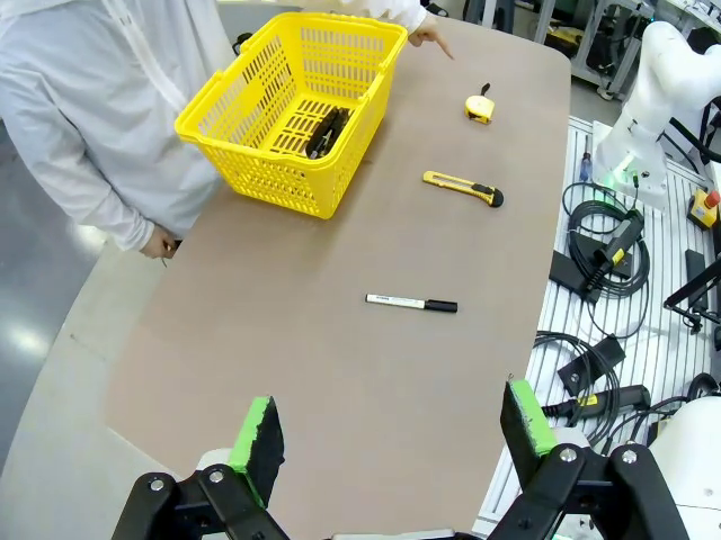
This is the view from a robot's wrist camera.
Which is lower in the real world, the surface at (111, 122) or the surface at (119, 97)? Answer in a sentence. The surface at (111, 122) is lower.
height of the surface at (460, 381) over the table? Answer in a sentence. It's 0 mm up.
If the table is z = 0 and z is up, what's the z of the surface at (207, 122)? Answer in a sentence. It's 152 mm up.
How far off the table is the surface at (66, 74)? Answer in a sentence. Its height is 315 mm.
